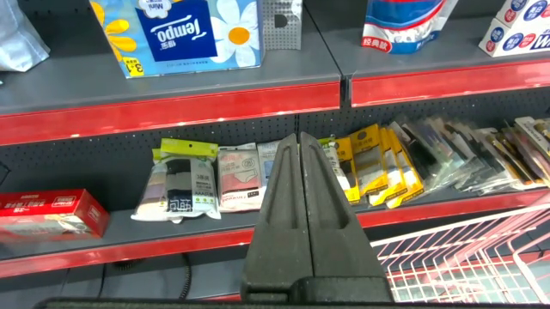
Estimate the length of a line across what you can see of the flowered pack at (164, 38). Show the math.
True span ≈ 20.7 cm
Opposite edges: (106, 38), (262, 38)
Span in the image = 262 - 106 = 156 px
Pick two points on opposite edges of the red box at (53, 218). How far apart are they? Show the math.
True span ≈ 11.7 cm
Opposite edges: (52, 190), (55, 239)
Span in the image = √((55 - 52)² + (239 - 190)²) = 49 px
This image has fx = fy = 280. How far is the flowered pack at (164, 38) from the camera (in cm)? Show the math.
Depth = focal length × true span / span in the image = 280 × 20.7 / 156 = 37.2 cm
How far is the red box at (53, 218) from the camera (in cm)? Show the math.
Depth = focal length × true span / span in the image = 280 × 11.7 / 49 = 66.9 cm
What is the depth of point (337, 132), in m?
0.889
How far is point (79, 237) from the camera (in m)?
0.668
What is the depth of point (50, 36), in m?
0.495
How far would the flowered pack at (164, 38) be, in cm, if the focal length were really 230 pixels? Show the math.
Depth = focal length × true span / span in the image = 230 × 20.7 / 156 = 30.5 cm
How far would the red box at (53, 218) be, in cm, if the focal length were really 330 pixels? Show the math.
Depth = focal length × true span / span in the image = 330 × 11.7 / 49 = 78.8 cm
